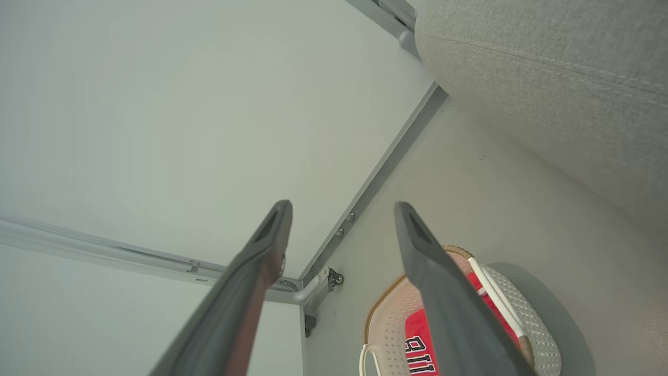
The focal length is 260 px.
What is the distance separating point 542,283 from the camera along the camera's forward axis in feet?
1.299

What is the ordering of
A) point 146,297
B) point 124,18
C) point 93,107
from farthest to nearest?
point 146,297 > point 93,107 > point 124,18

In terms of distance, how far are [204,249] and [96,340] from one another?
0.366 m

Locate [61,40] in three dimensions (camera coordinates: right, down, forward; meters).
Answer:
(-0.590, -0.317, 0.514)

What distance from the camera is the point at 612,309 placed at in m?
0.311

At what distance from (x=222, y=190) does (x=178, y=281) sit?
12.39 inches

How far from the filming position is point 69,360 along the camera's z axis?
52.1cm

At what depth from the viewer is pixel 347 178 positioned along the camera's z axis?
835mm

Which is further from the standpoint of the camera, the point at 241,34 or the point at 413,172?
the point at 413,172

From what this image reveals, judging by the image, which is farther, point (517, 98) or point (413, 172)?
point (413, 172)

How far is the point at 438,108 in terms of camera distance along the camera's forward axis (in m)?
0.762

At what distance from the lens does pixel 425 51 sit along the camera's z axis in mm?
380

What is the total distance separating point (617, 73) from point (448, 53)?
0.199 metres

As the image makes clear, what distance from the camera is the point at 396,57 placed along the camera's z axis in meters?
0.657

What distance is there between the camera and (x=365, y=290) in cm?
78.3

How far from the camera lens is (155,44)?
558mm

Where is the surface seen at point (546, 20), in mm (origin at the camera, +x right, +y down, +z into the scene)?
(158, -124, 181)

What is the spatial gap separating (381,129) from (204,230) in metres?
0.658

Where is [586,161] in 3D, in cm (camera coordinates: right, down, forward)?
(20.6, -2.1, 20.1)

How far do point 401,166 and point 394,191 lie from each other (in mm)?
85

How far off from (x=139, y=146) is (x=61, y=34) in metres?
0.280

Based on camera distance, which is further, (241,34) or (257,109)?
(257,109)

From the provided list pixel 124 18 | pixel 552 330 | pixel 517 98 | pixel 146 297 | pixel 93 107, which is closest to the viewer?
pixel 517 98
